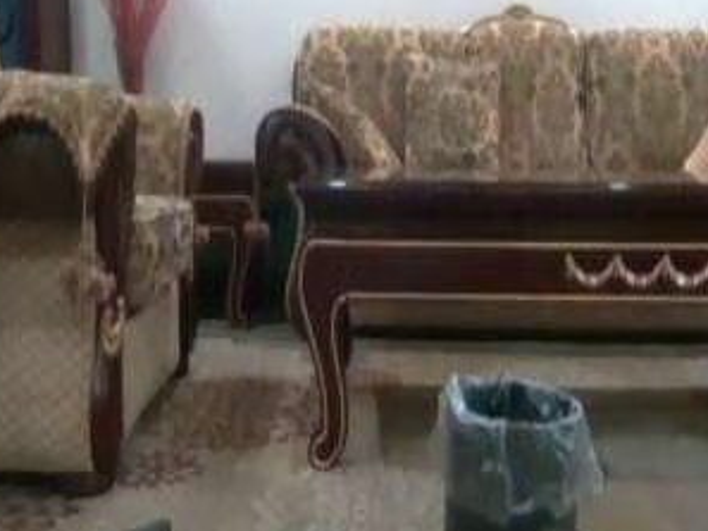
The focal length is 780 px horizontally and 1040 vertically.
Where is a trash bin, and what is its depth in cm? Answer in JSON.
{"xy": [516, 446], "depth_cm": 116.3}
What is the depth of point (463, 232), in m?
1.743
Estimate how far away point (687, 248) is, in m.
1.725
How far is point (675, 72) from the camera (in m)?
3.337
